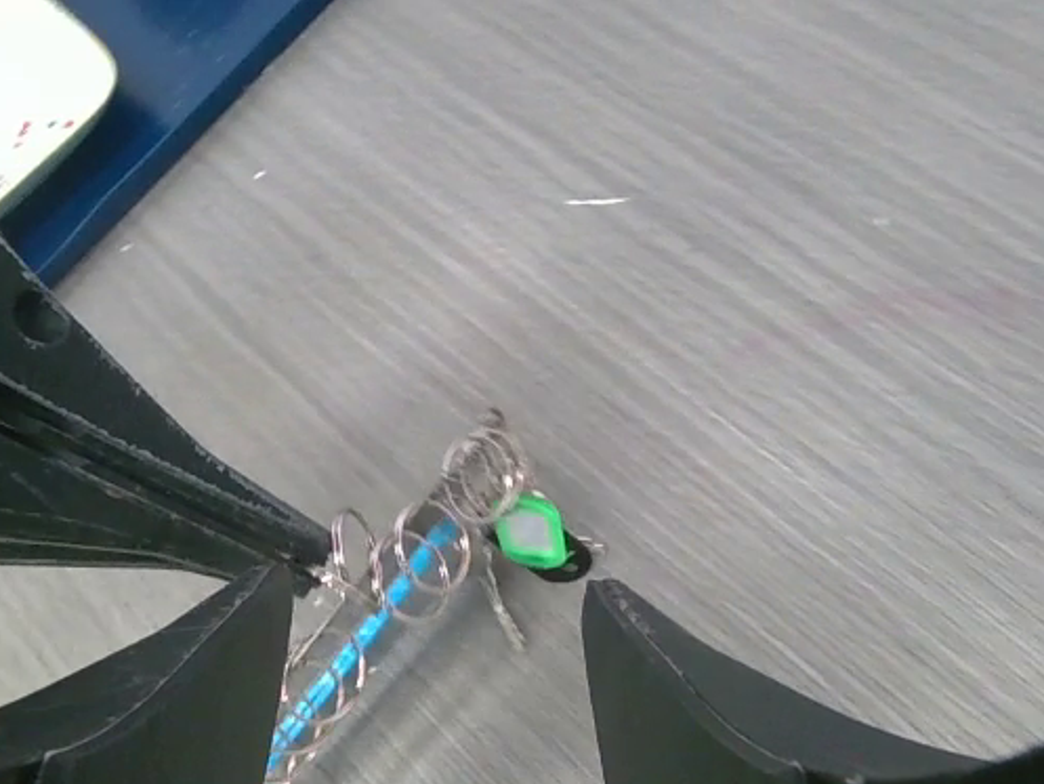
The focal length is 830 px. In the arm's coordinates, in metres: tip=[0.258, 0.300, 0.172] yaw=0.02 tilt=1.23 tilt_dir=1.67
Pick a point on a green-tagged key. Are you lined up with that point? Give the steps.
Green-tagged key: at (528, 530)
Where the gripper would land if lowered straight down: (526, 698)
Error right in the picture ≈ 0.009 m
Error up in the picture ≈ 0.042 m
Picture right, in the arm's axes = (cos(yaw), sin(yaw)) = (cos(0.02), sin(0.02)) = (1.000, 0.020)
Picture up, in the arm's axes = (-sin(yaw), cos(yaw)) = (-0.020, 1.000)
Move = error right * picture right + error up * picture up = 0.009 * (1.000, 0.020) + 0.042 * (-0.020, 1.000) = (0.008, 0.042) m
Target = tip + move = (0.258, 0.300) + (0.008, 0.042) = (0.266, 0.342) m
Length of the move = sqrt(0.008^2 + 0.042^2) = 0.043 m
Lined up (within 0.02 m)? 0.043 >= 0.02, so no
